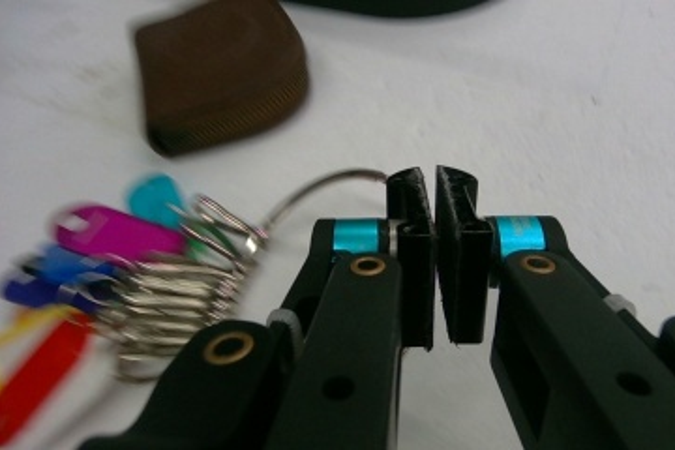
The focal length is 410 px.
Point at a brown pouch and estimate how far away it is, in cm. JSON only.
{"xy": [222, 64], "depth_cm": 19.6}
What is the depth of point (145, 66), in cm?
20.3
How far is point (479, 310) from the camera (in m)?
0.09
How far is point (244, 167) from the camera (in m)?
0.19
